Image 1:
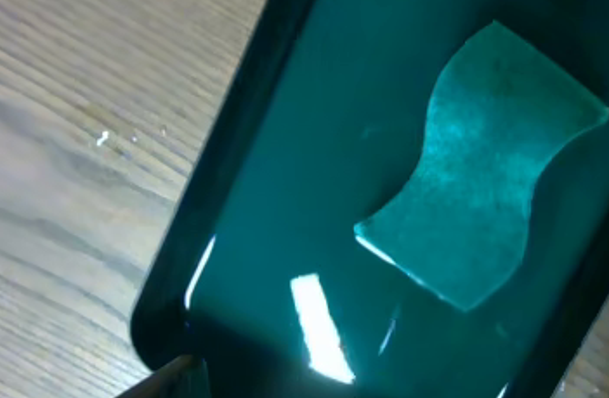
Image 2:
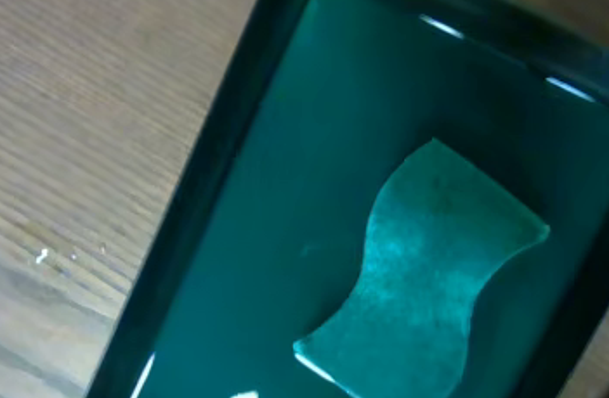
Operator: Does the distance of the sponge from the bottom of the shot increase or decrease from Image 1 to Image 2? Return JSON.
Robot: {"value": "decrease"}
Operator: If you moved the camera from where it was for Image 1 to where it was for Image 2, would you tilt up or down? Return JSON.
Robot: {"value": "up"}
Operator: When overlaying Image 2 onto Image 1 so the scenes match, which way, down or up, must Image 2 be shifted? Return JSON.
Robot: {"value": "up"}
